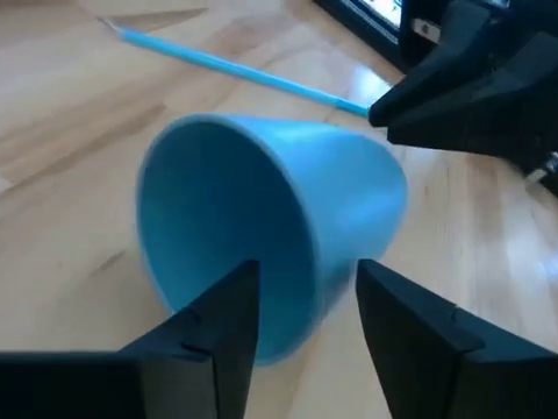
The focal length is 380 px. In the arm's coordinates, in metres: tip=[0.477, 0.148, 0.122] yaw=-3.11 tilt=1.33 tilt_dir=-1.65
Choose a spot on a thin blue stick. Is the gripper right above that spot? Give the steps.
Thin blue stick: pixel (133, 36)
Going straight down, the gripper lands at: (311, 279)
Offset right in the picture ≈ -0.102 m
Offset up in the picture ≈ 0.161 m
Picture right, in the arm's axes = (cos(yaw), sin(yaw)) = (cos(-3.11), sin(-3.11)) = (-1.000, -0.032)
Picture up, in the arm's axes = (-sin(yaw), cos(yaw)) = (0.032, -1.000)
Move = offset right × picture right + offset up × picture up = -0.102 × (-1.000, -0.032) + 0.161 × (0.032, -1.000) = (0.107, -0.158) m
New position = tip + move = (0.477, 0.148) + (0.107, -0.158) = (0.584, -0.010) m
Length of the move = √(0.107² + (-0.158)²) = 0.191 m
Lined up (within 0.02 m)? 0.191 ≥ 0.02, so no
